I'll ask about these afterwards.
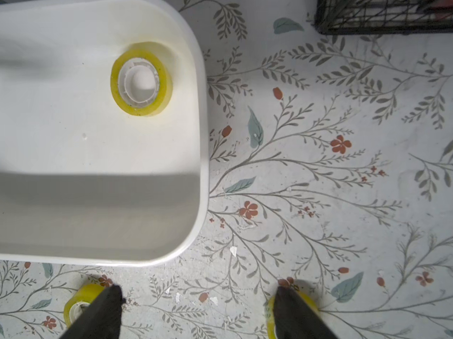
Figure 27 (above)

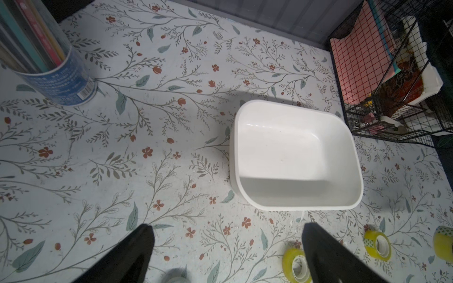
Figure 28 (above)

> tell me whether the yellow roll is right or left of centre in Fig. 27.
left
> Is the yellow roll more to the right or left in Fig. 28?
right
